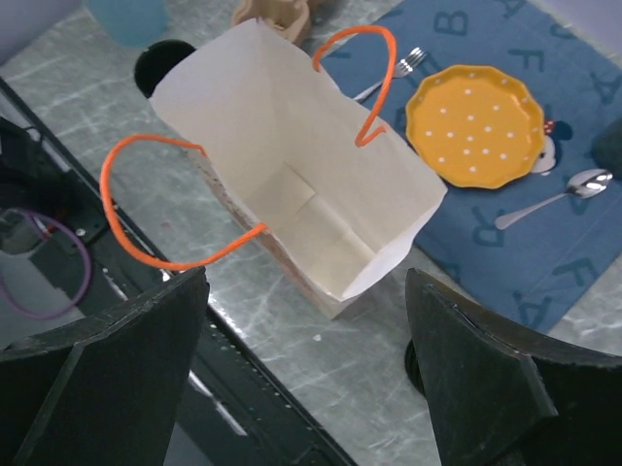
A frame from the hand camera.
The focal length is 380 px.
- Looking at the image, does the orange handle near (141,256) sit to the right of the end effector? Answer yes or no.
- No
- Estimate the camera's range to the paper bag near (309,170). [centimeters] Reply in plain English.
- The paper bag appears at a camera distance of 51.4 cm.
- If the hand keeps moving straight where it points, how far until the fingertips are level with the orange handle near (141,256), in centimeters? Reply in plain English.
- The approach-axis offset between the TCP and the orange handle near (141,256) is 4.2 cm.
